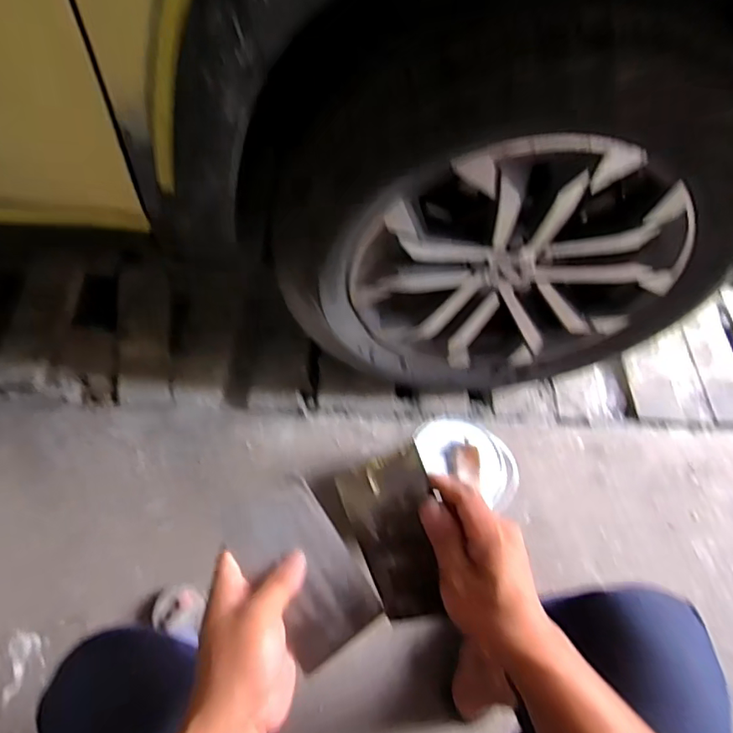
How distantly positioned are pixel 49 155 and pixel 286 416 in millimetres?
584

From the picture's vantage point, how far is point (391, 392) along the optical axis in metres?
1.180

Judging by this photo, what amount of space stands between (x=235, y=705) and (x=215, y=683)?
0.70 inches

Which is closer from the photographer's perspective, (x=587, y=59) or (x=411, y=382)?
(x=587, y=59)

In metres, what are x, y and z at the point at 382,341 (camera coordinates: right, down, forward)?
(0.028, -0.045, 0.973)

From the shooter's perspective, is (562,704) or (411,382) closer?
(562,704)

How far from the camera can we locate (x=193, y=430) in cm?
104.2

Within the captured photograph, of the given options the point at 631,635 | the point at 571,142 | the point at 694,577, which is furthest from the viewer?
the point at 694,577

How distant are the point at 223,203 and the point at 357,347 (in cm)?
37.7

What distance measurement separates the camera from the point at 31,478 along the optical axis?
0.944m

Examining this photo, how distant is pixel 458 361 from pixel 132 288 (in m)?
0.796

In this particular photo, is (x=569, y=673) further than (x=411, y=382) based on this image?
No

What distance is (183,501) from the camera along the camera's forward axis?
969 mm

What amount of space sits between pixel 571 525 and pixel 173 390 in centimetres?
84.8

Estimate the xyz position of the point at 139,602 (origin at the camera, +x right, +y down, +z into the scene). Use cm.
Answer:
(-37.3, 38.8, 88.0)

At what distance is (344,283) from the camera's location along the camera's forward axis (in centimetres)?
83.1

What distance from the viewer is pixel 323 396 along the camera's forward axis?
3.811 feet

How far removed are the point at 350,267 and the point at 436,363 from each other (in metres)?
0.322

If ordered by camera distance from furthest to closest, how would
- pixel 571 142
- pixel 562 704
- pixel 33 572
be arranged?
pixel 33 572, pixel 571 142, pixel 562 704

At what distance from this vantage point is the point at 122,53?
0.523 m

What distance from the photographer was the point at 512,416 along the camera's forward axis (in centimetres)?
113.8

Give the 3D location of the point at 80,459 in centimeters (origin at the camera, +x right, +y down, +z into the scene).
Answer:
(-52.3, 16.9, 97.5)

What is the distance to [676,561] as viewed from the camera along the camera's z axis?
39.14 inches
